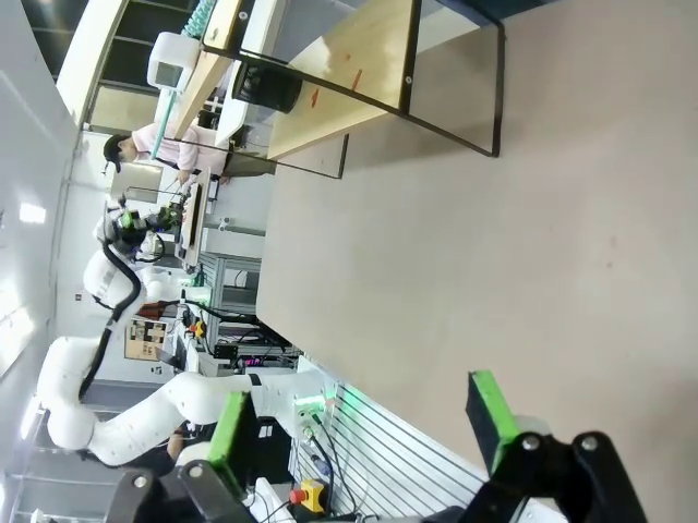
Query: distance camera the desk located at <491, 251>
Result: roughly 454 millimeters
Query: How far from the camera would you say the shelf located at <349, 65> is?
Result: roughly 470 millimeters
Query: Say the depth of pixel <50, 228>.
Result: roughly 3621 millimeters
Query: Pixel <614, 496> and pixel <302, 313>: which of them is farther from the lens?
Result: pixel <302, 313>
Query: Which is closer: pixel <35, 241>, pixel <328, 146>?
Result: pixel <328, 146>
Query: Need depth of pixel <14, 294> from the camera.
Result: roughly 2805 millimeters
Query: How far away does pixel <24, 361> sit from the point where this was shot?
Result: roughly 3154 millimeters
